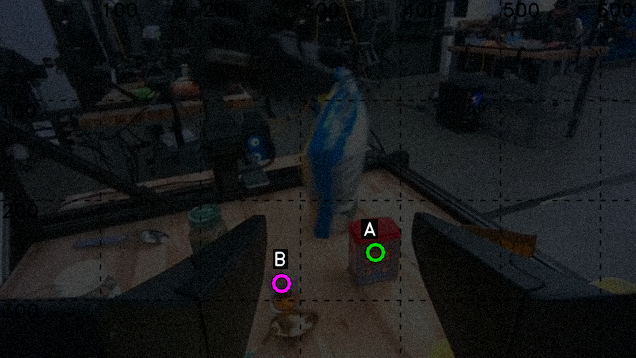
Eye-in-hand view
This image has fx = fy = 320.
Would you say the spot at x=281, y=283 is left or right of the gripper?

left

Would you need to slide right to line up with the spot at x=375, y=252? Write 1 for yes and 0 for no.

1

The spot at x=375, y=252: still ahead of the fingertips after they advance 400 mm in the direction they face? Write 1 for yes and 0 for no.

0

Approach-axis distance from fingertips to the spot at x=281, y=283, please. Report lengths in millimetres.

224

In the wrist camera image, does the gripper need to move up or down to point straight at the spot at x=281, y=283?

down

